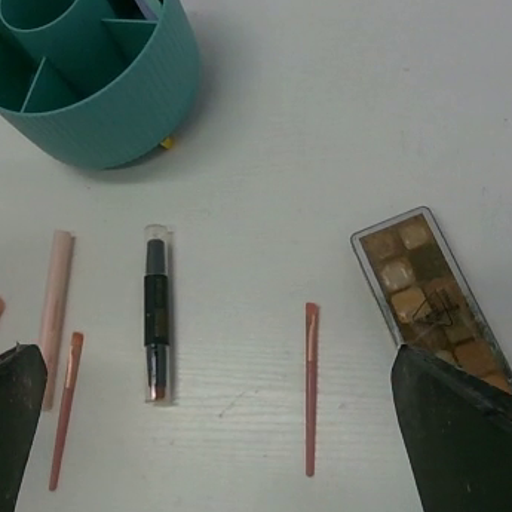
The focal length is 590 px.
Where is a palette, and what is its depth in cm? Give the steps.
Position in the image: (432, 312)
Endpoints: (395, 336), (473, 296)
Size in the image = sqrt((473 - 395)^2 + (336 - 296)^2) = 88 px
Actual size: about 5.0 cm
Depth = focal length * actual size / size in the image = 590 * 5.0 / 88 = 33.5 cm
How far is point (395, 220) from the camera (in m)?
0.364
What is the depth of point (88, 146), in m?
0.396
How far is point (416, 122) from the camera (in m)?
0.388
